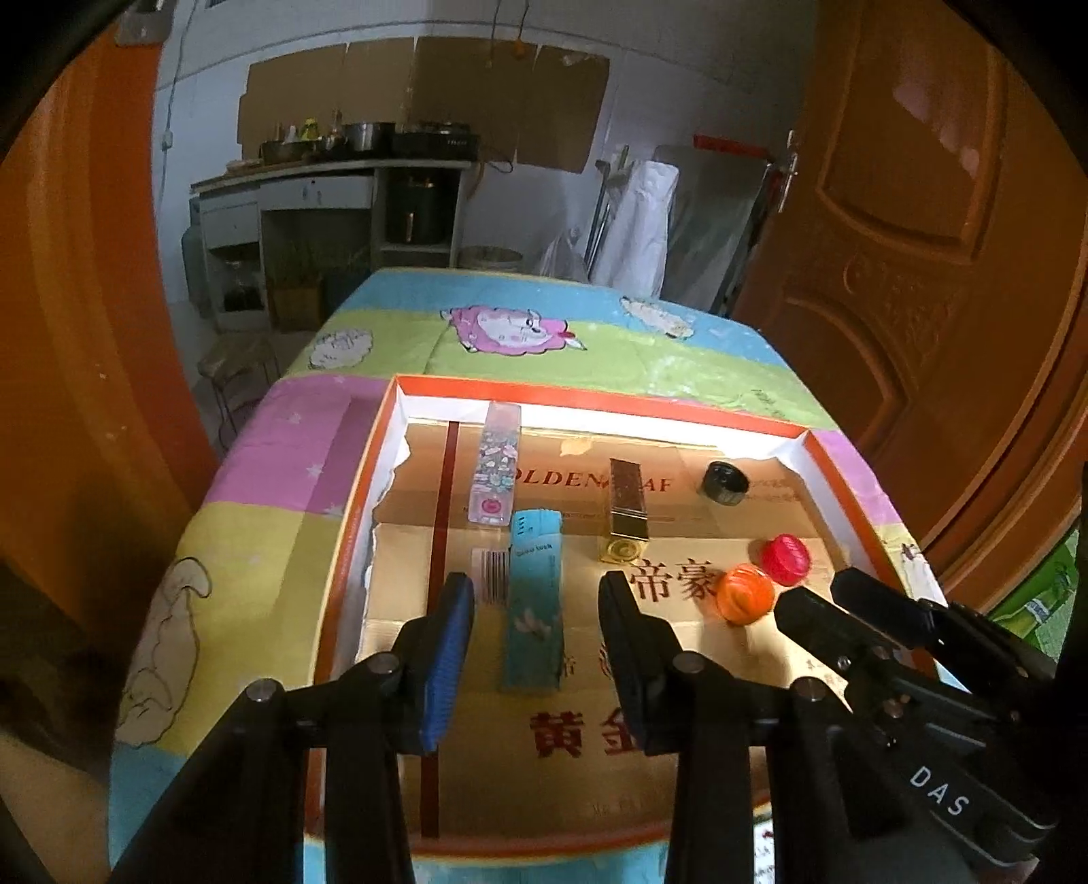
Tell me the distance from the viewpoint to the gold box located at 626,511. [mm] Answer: Close to 192 mm.
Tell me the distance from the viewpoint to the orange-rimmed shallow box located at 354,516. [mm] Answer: Close to 163 mm.
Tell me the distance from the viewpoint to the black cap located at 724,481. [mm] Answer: Close to 240 mm.
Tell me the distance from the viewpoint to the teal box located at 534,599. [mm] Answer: Close to 161 mm.
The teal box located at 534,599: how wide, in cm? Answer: Somewhere near 2.2 cm.
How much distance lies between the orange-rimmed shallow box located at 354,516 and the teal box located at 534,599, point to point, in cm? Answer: It comes to 8.2 cm.
